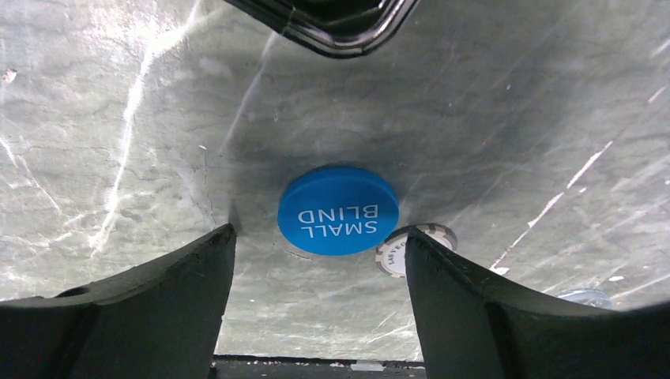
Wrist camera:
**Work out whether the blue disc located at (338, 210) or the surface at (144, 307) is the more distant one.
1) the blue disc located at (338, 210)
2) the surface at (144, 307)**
1) the blue disc located at (338, 210)

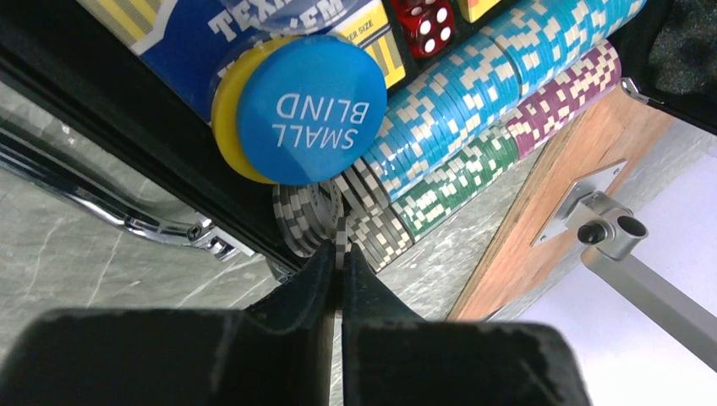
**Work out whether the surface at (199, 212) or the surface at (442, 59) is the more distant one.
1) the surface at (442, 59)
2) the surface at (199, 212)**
1) the surface at (442, 59)

